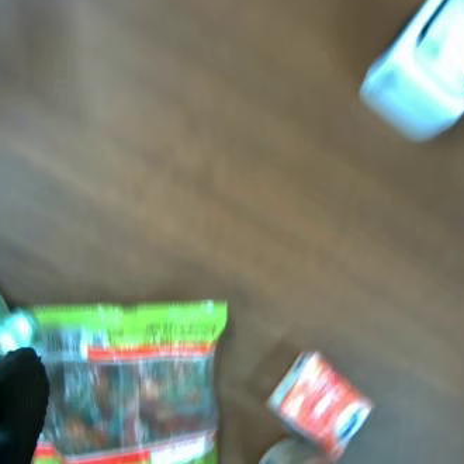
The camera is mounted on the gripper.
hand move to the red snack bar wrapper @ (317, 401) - right: 29 millimeters / down: 226 millimeters / forward: 191 millimeters
